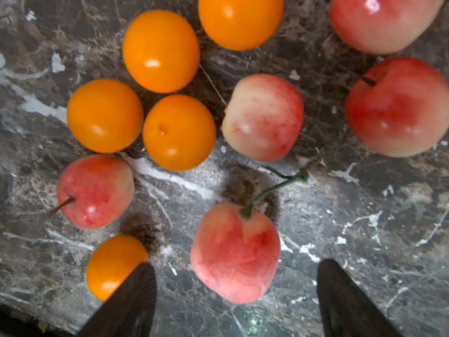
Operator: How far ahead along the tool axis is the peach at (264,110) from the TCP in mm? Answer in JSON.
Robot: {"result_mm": 25}
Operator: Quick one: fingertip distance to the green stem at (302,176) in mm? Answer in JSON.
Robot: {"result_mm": 58}
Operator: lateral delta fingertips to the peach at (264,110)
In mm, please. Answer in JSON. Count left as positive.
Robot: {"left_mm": -10}
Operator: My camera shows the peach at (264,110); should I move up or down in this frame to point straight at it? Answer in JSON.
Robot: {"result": "up"}
